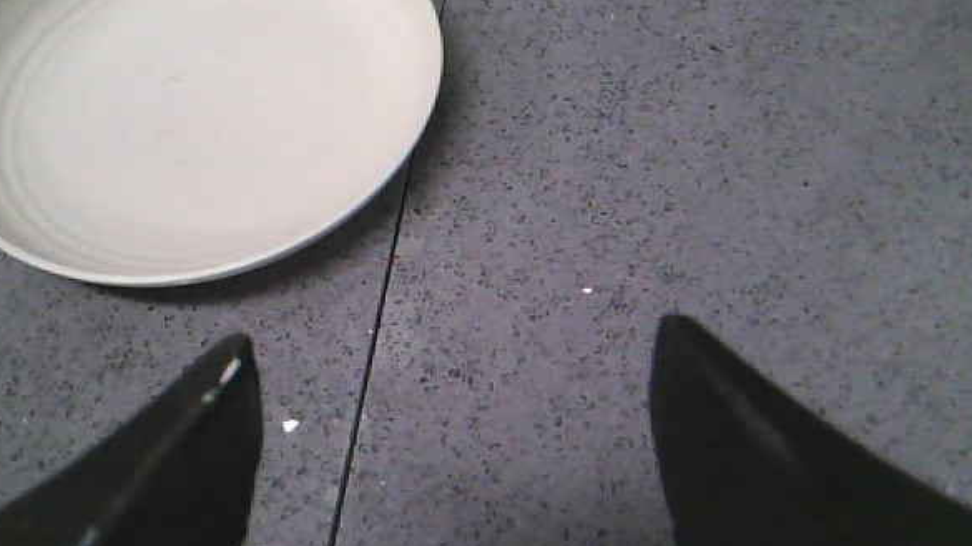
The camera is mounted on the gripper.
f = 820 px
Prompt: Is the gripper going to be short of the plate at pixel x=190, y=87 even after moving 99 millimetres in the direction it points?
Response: yes

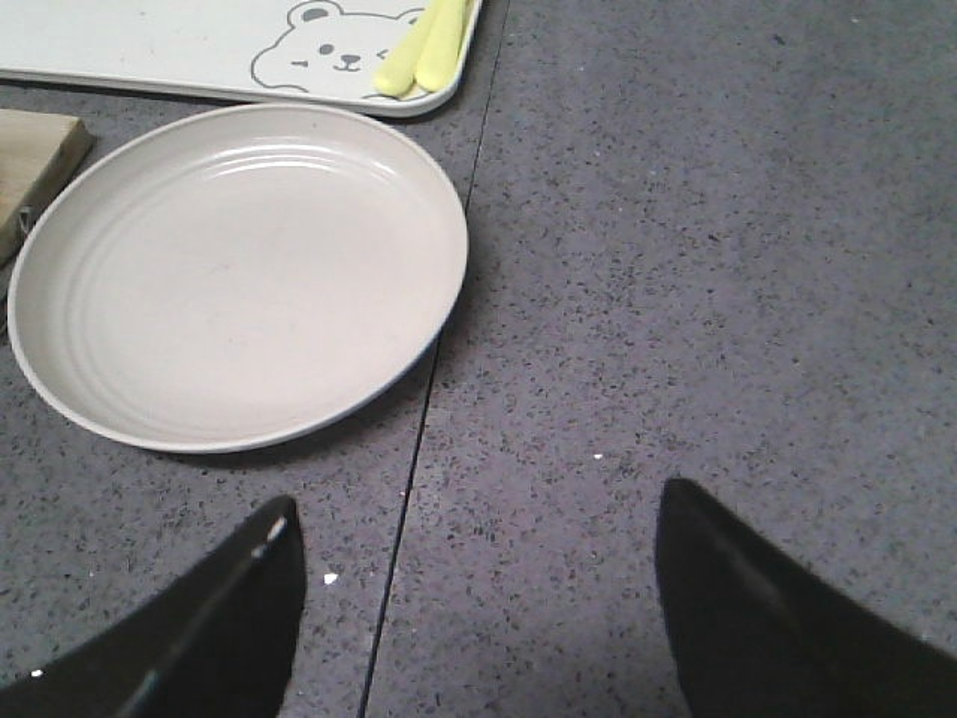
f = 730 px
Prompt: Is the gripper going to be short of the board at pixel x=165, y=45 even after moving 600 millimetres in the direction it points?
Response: no

